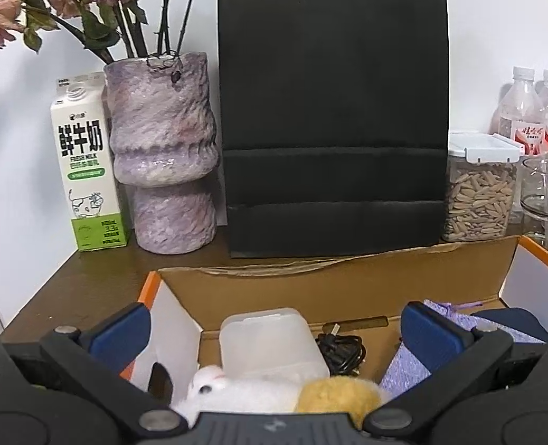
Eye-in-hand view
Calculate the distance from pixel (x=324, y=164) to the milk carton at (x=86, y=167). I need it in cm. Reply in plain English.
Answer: Just about 30.1 cm.
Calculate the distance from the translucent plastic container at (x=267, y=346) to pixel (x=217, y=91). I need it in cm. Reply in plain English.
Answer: Just about 34.1 cm.
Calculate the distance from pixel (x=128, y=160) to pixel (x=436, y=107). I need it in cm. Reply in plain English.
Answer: Just about 35.4 cm.
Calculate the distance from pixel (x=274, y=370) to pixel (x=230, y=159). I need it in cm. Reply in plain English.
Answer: Just about 26.5 cm.
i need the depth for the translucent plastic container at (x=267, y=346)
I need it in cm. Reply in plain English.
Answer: Roughly 25.6 cm.
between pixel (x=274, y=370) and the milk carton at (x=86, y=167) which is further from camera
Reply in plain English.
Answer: I'd go with the milk carton at (x=86, y=167).
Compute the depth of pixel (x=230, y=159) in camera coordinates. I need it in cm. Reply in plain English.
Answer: Pixel (x=230, y=159) sits about 43.7 cm away.
